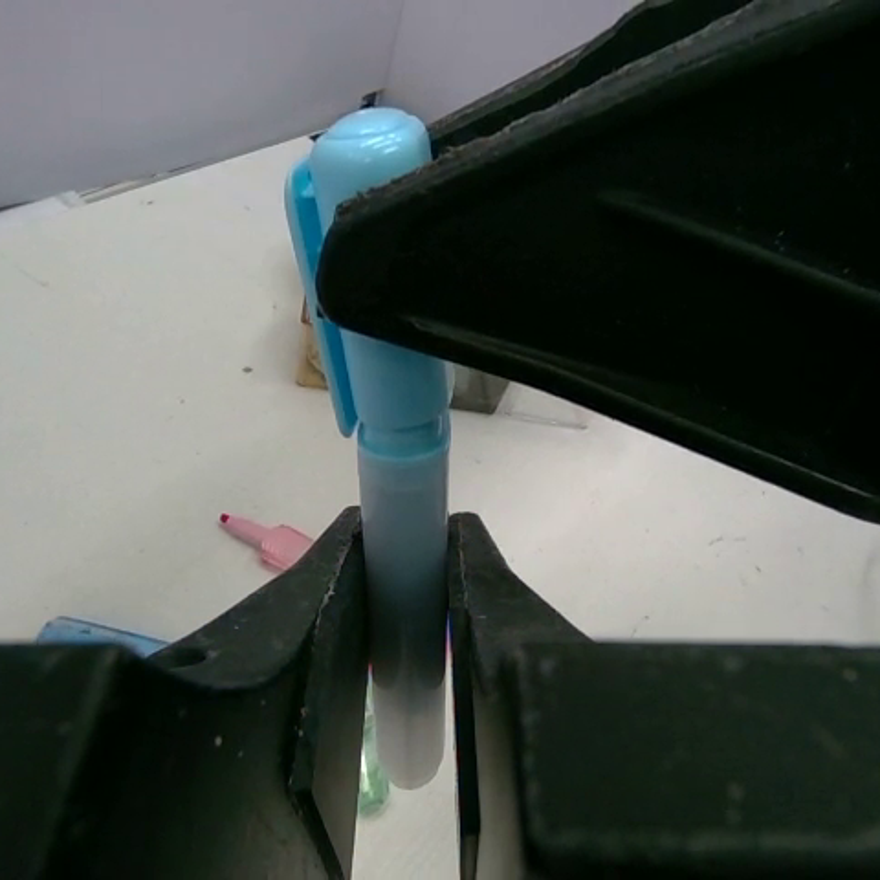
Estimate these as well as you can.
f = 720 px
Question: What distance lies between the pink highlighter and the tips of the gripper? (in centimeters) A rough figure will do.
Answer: about 30 cm

